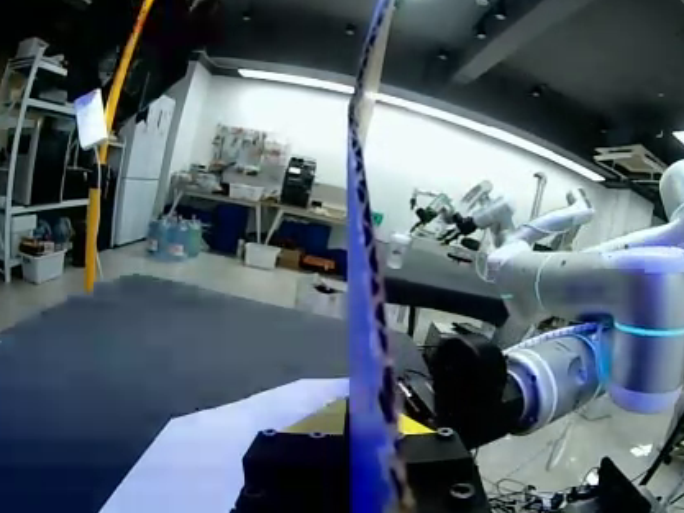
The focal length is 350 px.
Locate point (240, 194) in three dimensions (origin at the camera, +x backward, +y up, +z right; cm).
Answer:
(-442.0, 83.3, -135.0)

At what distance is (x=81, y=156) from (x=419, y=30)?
416.0cm

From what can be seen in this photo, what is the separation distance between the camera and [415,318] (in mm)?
1504

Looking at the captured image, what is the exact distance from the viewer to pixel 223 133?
4.846 meters

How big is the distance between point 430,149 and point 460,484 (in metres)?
5.205

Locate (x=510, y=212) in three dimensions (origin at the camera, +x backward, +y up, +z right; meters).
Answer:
(-1.384, 0.201, 0.736)

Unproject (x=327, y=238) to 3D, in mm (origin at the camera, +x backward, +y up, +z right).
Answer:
(-4535, 238, -194)

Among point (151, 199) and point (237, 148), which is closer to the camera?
point (151, 199)

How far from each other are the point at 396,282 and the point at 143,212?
3917mm

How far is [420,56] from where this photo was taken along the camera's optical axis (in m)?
4.198

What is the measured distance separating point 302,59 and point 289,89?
618mm

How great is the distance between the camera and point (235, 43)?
13.725ft

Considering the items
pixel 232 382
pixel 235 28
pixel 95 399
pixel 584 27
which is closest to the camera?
pixel 95 399

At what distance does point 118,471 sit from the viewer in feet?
0.713

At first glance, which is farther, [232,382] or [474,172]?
[474,172]

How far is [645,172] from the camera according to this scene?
3.740m

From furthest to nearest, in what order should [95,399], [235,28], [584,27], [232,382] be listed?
[235,28] > [584,27] > [232,382] > [95,399]

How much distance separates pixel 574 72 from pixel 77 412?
4878mm

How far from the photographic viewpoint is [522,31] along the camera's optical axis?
236.8 cm

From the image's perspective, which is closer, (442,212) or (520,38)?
(442,212)

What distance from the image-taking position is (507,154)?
4.858m

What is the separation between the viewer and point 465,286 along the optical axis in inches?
58.24

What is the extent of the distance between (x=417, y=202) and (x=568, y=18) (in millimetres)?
3206
